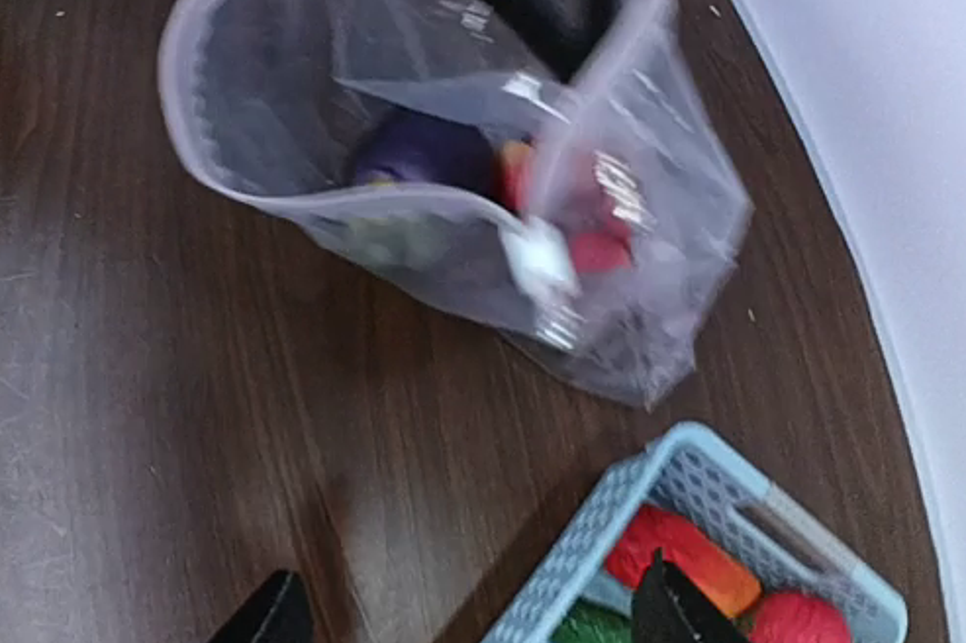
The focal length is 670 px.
Quick one: lateral offset from the jaws to the light blue basket at x=688, y=473? Report lengths in mm. A rough figure will do.

Right: 117mm

What is the distance between the camera and the light blue basket at x=688, y=473? Report lengths in mm. A rough figure will do.

321mm

